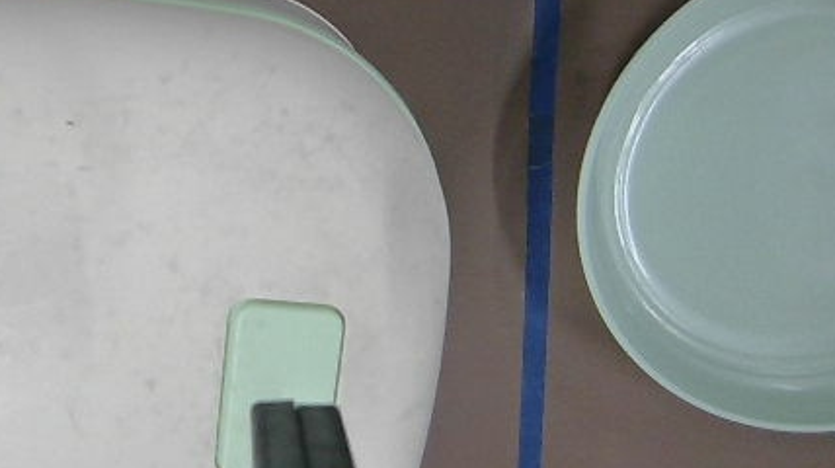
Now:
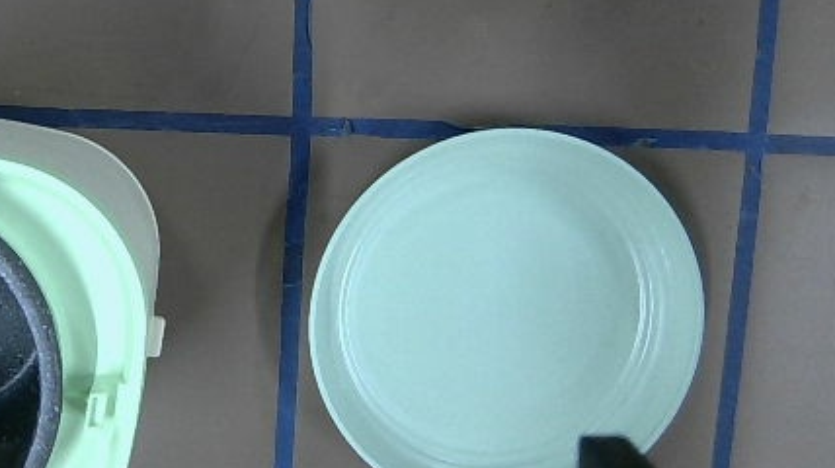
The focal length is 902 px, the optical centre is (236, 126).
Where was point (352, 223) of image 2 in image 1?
[630, 80]
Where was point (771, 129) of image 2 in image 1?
out of view
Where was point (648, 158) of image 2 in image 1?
out of view
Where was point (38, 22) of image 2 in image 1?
out of view
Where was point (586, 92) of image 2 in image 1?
out of view
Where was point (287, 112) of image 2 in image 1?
out of view
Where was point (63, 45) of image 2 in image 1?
out of view
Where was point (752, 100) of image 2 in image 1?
out of view
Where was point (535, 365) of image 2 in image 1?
out of view
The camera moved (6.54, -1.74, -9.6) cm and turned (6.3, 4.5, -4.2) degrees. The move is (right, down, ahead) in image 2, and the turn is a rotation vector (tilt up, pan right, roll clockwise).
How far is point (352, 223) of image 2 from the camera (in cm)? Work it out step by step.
In image 1: (630, 80)
Lens distortion: small
Corrected for the turn = (630, 80) rotated by (-6.3, -4.5, 4.2) degrees = (548, 205)
Disparity in x = 548 - 352 = 196 px
Pixels from centre = 548 - 236 = 312 px
Depth = (focal length * move right - pixels from centre * move ahead) / disparity = (902 * 6.54 - 312 * (-9.6)) / 196 = (5899.08 - (-2995.2)) / 196 = 8894.28 / 196 = 45.4 cm
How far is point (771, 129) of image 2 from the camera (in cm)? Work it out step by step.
In image 1: out of view, so can't triangulate
Estimated depth ≈ 47.0 cm
